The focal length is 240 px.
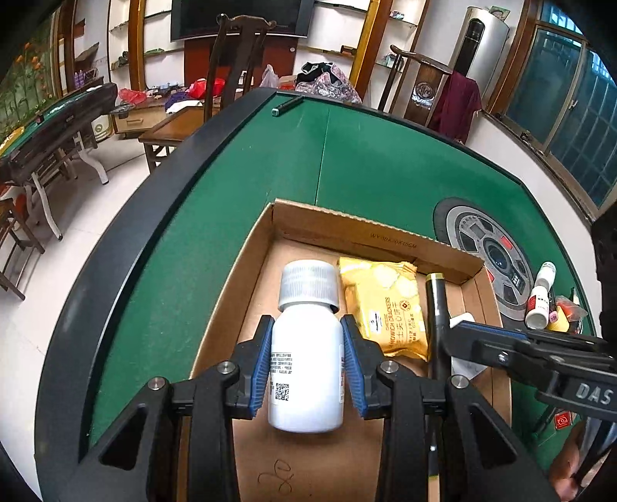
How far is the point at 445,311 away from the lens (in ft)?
0.452

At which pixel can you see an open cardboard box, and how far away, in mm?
(347, 232), 185 mm

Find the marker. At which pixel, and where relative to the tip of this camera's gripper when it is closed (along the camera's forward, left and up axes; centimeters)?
(438, 309), offset (0.9, -8.7, 0.2)

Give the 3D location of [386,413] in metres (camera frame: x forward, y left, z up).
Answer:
(0.063, -0.026, -0.050)

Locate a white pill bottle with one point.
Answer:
(307, 371)

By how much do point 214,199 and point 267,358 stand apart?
0.179m

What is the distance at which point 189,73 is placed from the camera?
1542 millimetres

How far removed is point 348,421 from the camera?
122mm

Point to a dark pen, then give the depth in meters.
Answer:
(287, 106), 0.394 meters

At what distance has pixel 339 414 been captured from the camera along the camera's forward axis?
0.088m

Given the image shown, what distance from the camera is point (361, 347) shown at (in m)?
0.092

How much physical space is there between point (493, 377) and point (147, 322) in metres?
0.267

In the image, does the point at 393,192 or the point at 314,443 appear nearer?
the point at 314,443

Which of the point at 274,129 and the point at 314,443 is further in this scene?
the point at 274,129

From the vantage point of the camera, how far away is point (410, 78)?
136.0 centimetres

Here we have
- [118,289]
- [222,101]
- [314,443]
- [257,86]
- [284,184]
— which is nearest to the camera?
[314,443]

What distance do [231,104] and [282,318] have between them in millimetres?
460

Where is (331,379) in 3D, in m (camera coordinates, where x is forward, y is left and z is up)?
(0.094, -0.010, -0.052)

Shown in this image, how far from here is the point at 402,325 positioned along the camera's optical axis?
0.134 m

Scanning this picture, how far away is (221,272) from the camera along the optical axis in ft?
0.572

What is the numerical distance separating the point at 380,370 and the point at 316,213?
0.126 metres
